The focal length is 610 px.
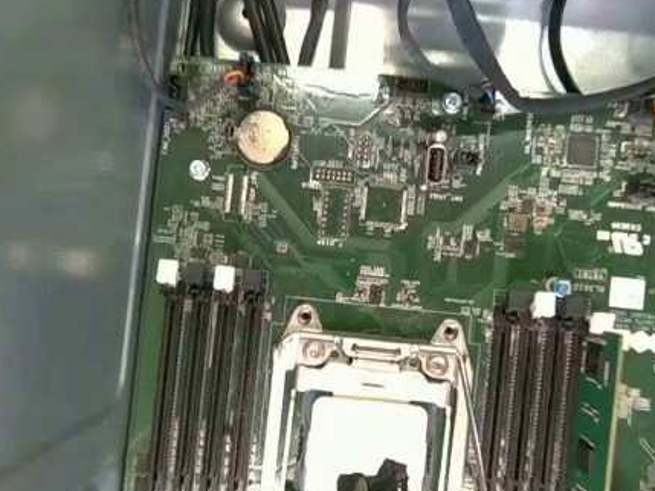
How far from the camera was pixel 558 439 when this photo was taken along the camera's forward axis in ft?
0.743

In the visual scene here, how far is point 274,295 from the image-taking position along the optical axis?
0.234 metres

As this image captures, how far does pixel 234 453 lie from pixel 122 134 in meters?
0.124

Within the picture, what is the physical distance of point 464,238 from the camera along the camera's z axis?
0.234 m

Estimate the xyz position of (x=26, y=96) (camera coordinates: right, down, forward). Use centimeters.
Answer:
(-7.0, -3.4, 14.0)

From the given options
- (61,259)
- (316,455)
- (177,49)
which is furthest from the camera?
(177,49)

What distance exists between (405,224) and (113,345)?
117mm

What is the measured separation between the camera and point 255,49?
253mm

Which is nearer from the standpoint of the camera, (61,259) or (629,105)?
(61,259)

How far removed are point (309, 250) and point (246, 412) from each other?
0.066 meters

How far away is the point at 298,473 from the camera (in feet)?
0.745

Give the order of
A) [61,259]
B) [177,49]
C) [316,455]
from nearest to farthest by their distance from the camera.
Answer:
[61,259], [316,455], [177,49]

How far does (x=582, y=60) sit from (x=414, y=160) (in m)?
0.085

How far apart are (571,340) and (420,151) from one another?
9.2 cm

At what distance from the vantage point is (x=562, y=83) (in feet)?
0.795

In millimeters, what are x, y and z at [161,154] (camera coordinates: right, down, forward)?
(-65, -35, 237)

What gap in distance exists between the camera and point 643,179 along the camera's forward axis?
23.3 cm

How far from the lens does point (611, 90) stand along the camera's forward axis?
227 millimetres

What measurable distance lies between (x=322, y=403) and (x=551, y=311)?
0.089 metres

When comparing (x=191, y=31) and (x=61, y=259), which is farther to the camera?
(x=191, y=31)

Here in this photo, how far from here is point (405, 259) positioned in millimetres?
234

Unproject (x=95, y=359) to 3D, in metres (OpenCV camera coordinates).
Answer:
(-0.077, 0.038, 0.199)

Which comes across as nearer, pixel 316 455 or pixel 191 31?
pixel 316 455
